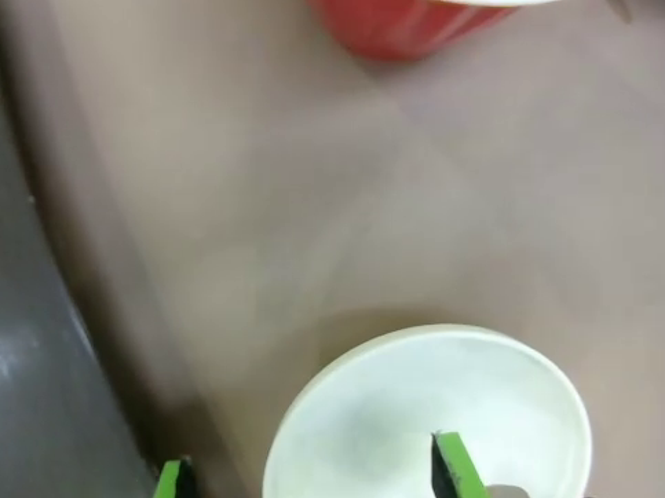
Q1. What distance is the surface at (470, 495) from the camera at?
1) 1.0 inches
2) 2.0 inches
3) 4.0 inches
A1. 3) 4.0 inches

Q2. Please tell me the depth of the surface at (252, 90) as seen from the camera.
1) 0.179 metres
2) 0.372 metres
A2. 1) 0.179 metres

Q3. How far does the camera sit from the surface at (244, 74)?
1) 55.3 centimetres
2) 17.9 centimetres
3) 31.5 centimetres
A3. 2) 17.9 centimetres

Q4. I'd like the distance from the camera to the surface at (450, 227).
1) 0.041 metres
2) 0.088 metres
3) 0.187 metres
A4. 3) 0.187 metres

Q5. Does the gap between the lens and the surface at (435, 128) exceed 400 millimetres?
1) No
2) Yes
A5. 1) No

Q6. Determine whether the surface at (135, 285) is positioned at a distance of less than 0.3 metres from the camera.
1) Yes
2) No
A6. 1) Yes

